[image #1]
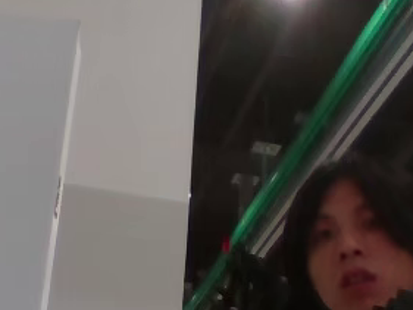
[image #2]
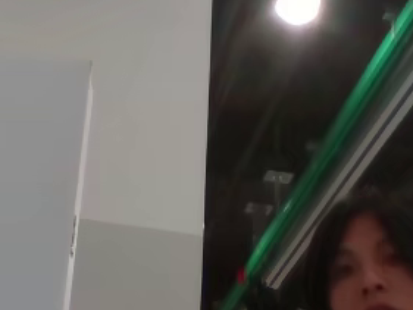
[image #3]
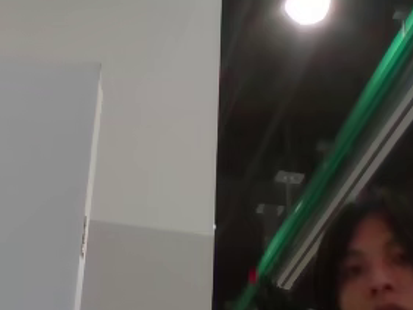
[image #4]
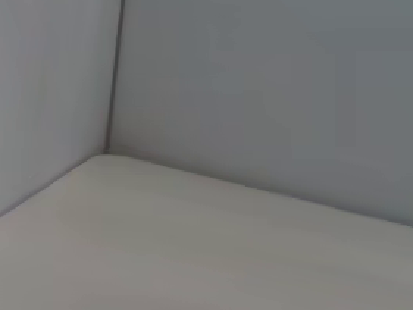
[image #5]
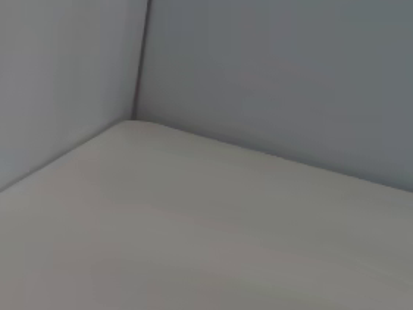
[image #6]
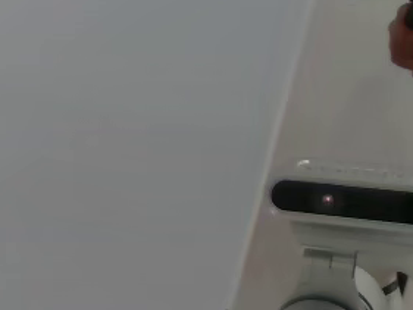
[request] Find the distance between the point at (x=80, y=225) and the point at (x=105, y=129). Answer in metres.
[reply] ~0.09 meters
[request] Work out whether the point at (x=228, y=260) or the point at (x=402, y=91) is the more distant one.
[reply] the point at (x=402, y=91)
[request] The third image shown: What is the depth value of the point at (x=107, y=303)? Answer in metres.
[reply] ~1.97 meters
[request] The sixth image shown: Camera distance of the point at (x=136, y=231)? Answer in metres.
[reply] ~0.82 meters
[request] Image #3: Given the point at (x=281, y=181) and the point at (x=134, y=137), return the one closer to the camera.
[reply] the point at (x=134, y=137)
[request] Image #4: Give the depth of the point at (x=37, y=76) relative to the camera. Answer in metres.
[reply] ~0.64 meters
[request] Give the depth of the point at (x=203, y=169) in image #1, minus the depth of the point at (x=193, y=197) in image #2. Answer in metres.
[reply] 3.23 meters
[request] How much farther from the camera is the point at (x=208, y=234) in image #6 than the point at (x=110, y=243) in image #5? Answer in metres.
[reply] 0.25 meters
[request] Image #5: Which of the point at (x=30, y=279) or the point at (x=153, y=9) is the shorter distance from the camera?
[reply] the point at (x=30, y=279)
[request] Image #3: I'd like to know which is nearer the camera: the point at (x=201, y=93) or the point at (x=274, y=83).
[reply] the point at (x=201, y=93)
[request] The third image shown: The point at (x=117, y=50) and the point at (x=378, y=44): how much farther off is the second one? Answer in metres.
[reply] ~1.85 meters
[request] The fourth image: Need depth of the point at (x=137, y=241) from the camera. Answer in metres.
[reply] ~0.63 meters
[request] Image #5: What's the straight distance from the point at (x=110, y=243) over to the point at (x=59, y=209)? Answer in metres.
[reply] ~0.05 meters
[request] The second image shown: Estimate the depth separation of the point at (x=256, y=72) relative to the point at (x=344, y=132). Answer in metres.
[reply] ~0.71 meters
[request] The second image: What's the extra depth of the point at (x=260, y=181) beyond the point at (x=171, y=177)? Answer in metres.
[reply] ~2.97 meters
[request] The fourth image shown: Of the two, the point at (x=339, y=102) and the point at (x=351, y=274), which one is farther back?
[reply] the point at (x=339, y=102)
